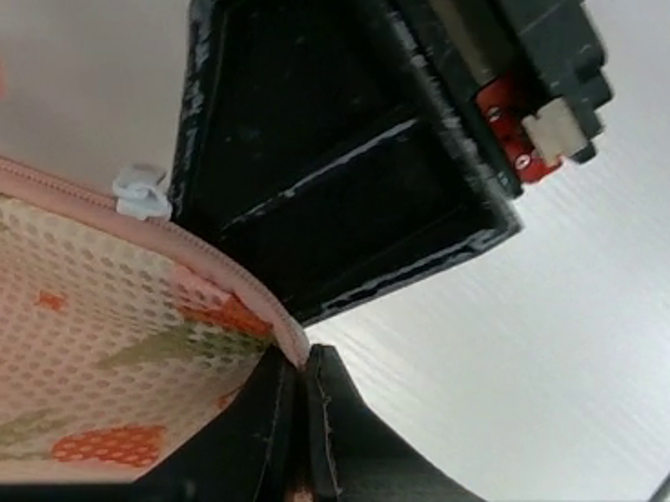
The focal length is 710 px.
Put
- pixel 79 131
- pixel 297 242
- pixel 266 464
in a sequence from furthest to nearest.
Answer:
1. pixel 79 131
2. pixel 297 242
3. pixel 266 464

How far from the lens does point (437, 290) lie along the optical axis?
0.31m

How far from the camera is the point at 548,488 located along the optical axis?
0.33 metres

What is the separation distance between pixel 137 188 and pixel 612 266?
246mm

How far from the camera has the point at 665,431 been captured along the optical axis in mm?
339

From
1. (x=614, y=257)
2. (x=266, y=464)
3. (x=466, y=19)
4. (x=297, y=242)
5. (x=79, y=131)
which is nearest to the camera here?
(x=266, y=464)

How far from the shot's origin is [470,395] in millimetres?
315

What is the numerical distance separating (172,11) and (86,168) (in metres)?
0.07

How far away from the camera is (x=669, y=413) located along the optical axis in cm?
33.8

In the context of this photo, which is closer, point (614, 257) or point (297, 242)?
point (297, 242)

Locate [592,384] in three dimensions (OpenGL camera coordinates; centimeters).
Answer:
(11.7, -6.1, -32.8)

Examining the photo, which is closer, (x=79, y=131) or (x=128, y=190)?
(x=128, y=190)

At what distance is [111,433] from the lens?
0.15 metres

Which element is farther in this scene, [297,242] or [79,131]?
[79,131]

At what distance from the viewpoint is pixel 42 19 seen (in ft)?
0.86

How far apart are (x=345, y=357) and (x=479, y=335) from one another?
2.39 inches

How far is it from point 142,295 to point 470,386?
202 mm

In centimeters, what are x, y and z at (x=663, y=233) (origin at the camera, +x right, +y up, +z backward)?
(14.8, 0.8, -32.7)

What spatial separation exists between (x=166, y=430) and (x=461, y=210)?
78 millimetres

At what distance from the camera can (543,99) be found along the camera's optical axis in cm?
11.6

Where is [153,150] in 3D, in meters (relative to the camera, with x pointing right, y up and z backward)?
(-0.071, 0.039, -0.274)

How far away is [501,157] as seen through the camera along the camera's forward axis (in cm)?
12.3

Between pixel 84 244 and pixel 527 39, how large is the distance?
9.1cm
